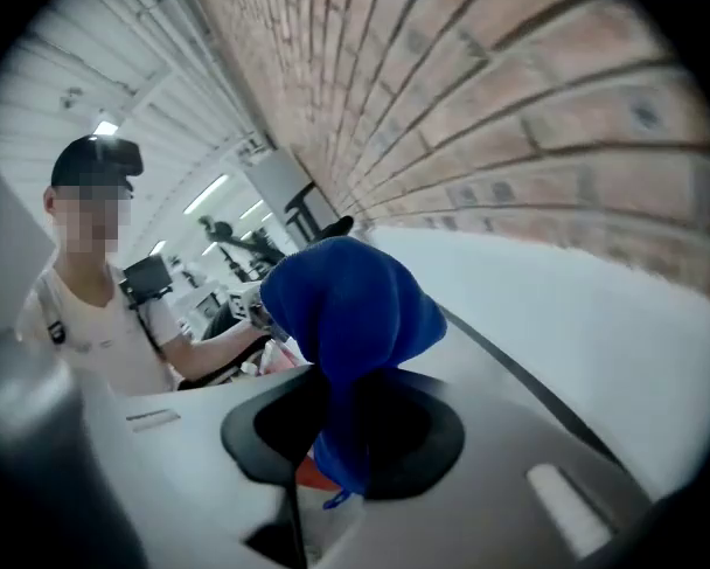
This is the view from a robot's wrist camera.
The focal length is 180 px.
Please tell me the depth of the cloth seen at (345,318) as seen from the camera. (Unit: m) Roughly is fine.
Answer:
0.09m.
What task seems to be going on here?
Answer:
A gripper seems to be picking up or moving a piece of fabric.
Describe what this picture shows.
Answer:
A fisheye view shows black gripper fingers holding a blue cloth, with a person in a cap and light shirt on the left and a brick wall on the right.
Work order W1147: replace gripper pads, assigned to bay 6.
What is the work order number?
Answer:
The work order number is W1147.
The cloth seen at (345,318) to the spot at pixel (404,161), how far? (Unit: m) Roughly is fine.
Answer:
0.41m.
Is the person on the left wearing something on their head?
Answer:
Yes, a dark cap.
